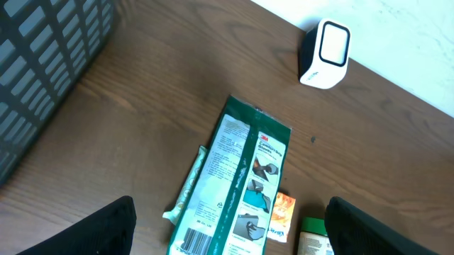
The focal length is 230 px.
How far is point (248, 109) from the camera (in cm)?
43.6
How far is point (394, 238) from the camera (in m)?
0.06
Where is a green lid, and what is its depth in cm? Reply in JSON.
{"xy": [313, 225], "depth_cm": 38.0}
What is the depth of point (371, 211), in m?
0.49
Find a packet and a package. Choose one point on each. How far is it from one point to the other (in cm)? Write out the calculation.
Packet: pixel (284, 205), depth ~ 39.2 cm
Package: pixel (223, 224), depth ~ 32.9 cm
Offset in the image plane ~ 10.4 cm
Depth offset = 39.2 - 32.9 = 6.3 cm
Total distance = sqrt(offset in the image plane**2 + depth offset**2) = sqrt(10.4**2 + 6.3**2) = 12.2 cm
